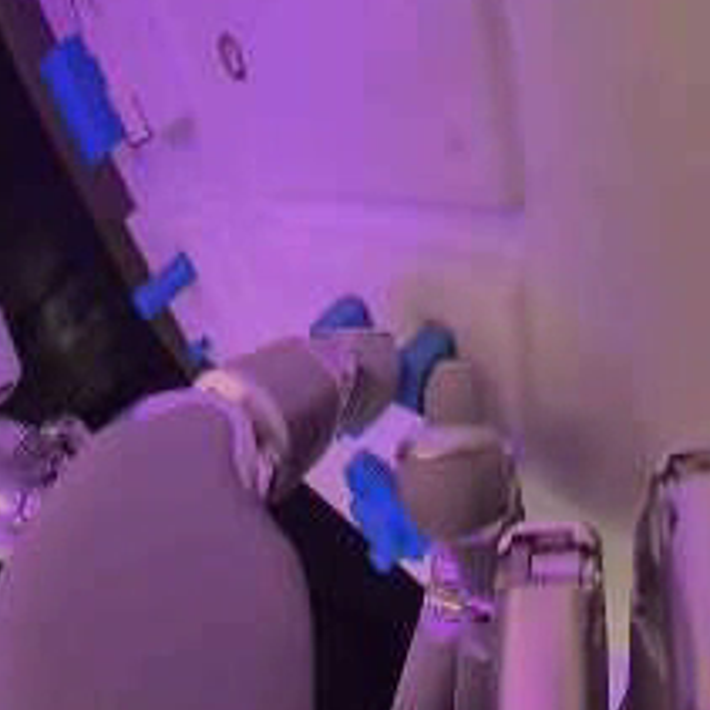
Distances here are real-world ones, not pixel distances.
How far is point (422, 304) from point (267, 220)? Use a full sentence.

Taking depth into account, point (422, 304) and point (267, 220) are 8.0 centimeters apart.

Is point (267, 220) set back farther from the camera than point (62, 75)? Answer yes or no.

No

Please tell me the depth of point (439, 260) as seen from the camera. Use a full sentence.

From the viewpoint of this photo, point (439, 260) is 13.4 centimeters away.

